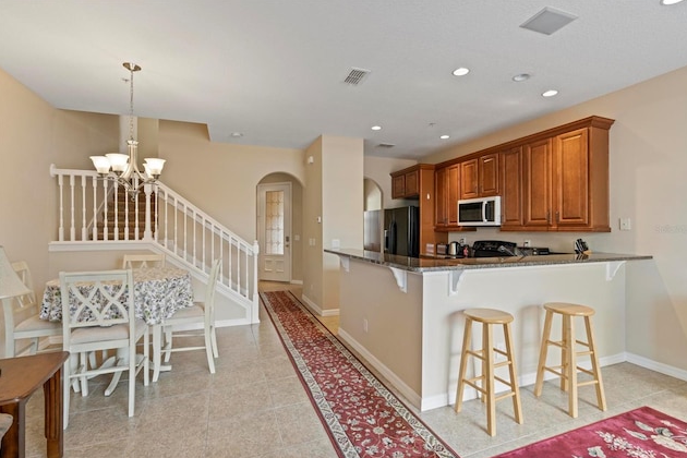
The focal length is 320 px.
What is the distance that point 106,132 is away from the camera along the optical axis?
5.64 meters

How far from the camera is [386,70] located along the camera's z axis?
287 centimetres

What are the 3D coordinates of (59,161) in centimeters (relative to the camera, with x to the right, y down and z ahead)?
(-366, -86, 415)

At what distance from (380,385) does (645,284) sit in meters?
2.75

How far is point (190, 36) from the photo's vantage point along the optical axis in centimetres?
237

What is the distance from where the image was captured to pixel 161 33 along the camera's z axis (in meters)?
2.33

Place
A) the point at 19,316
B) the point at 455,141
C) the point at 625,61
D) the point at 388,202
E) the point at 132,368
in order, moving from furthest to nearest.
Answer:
the point at 388,202 → the point at 455,141 → the point at 19,316 → the point at 625,61 → the point at 132,368

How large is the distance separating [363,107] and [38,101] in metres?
3.57

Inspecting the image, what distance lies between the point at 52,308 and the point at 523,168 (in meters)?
4.89

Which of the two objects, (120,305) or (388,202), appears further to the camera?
(388,202)

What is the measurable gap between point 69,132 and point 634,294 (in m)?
7.03

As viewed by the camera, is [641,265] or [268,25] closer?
[268,25]

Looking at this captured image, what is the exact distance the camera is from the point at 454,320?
2.42m

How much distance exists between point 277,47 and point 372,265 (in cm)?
202

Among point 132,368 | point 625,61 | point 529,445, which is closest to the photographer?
point 529,445

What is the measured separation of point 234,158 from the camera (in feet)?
18.1

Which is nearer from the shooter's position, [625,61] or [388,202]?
[625,61]

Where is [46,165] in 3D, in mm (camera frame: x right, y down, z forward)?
(-3483, -748, 3772)

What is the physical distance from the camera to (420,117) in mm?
4074

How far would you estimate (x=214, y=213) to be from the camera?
5.43m

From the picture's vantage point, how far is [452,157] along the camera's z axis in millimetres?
5645

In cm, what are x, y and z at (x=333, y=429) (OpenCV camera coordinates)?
(-7, 131, 211)

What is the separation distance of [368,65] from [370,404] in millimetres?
2760
